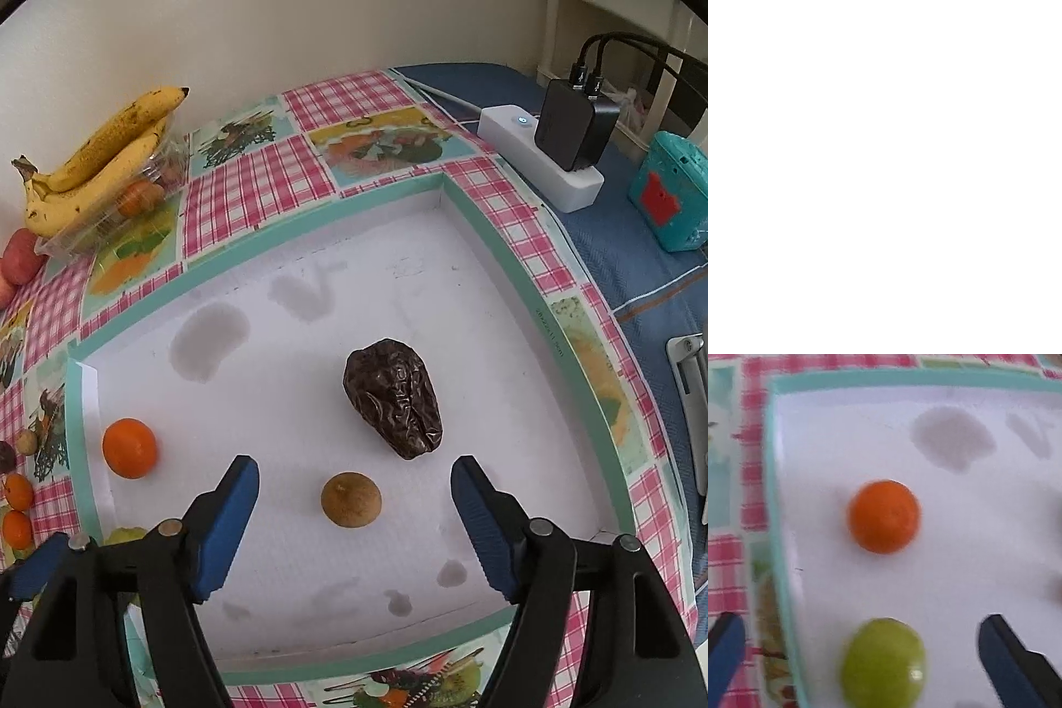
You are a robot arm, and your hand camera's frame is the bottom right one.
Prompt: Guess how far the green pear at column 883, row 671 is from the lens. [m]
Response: 0.135 metres

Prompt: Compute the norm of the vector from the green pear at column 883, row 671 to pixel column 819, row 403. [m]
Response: 0.154 metres

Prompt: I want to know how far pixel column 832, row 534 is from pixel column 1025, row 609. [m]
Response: 0.123 metres

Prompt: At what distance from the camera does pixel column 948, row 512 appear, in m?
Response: 0.200 metres

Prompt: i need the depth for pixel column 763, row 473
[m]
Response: 0.186 metres

